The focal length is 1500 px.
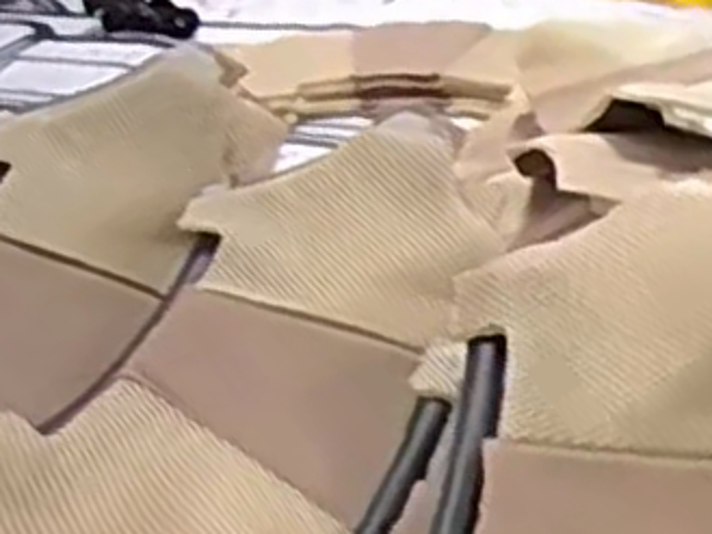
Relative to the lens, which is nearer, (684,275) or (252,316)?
(684,275)

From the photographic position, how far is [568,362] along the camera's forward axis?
55.7cm

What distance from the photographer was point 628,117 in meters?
0.724

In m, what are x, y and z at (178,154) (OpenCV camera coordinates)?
(-0.087, -0.055, 0.728)

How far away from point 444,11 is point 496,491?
822 millimetres

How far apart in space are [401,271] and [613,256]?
108 millimetres

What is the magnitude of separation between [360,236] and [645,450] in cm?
18.5

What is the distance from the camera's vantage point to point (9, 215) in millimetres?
715

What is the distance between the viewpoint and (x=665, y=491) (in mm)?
523

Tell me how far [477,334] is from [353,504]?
3.21 inches

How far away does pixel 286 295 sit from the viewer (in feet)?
2.147

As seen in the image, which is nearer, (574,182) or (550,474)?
(550,474)

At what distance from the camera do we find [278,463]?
1.932ft

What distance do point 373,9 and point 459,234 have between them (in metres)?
0.694

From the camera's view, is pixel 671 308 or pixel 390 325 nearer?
pixel 671 308

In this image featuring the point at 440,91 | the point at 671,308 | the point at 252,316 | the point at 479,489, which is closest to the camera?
the point at 479,489

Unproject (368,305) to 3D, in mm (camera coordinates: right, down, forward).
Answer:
(6, 17, 653)

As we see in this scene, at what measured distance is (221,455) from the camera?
1.814ft

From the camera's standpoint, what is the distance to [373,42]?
1174 millimetres

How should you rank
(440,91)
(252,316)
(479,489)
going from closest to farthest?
(479,489)
(252,316)
(440,91)

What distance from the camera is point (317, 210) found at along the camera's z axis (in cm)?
68.0

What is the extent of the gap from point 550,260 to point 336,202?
0.395 feet

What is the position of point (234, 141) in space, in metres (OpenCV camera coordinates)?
(-0.059, -0.062, 0.731)
